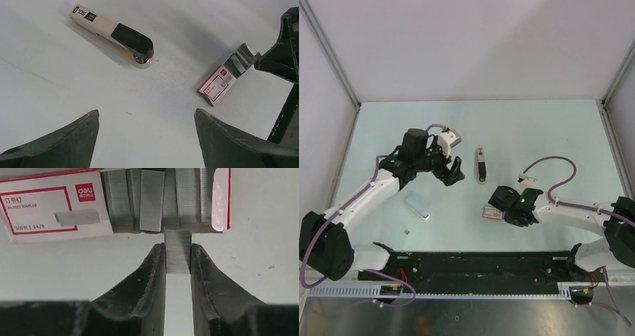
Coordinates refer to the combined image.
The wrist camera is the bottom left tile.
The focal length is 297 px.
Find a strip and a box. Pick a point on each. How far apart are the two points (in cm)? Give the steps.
Strip: at (178, 238), depth: about 14.7 cm
Box: at (50, 208), depth: about 16.8 cm
Difference across the image: about 7.5 cm
Depth difference = 16.8 - 14.7 = 2.1 cm
Distance = sqrt(difference across the image^2 + depth difference^2) = sqrt(7.5^2 + 2.1^2) = 7.8 cm
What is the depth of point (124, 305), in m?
0.076
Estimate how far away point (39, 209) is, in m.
0.169
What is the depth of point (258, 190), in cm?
16.7
